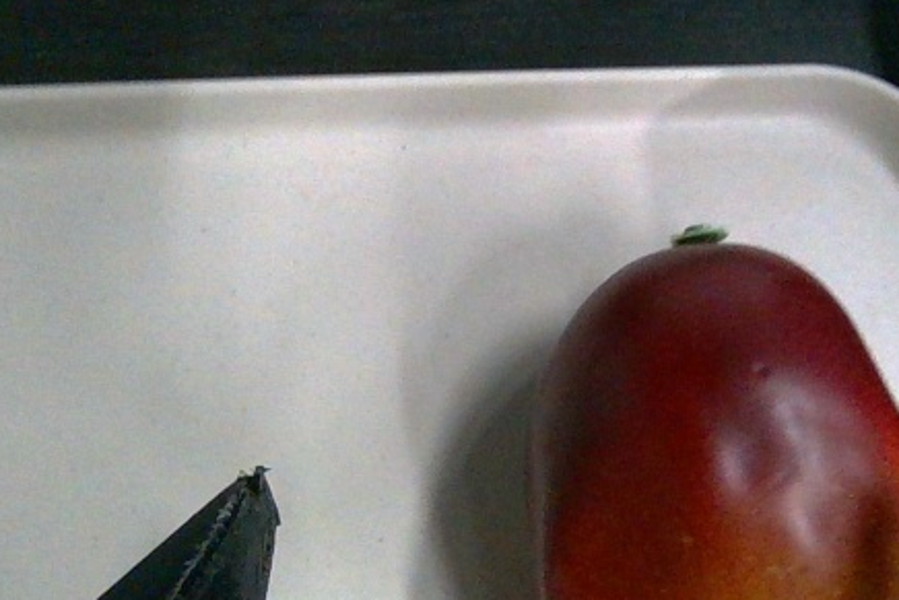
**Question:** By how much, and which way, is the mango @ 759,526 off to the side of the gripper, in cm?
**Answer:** right: 1.9 cm

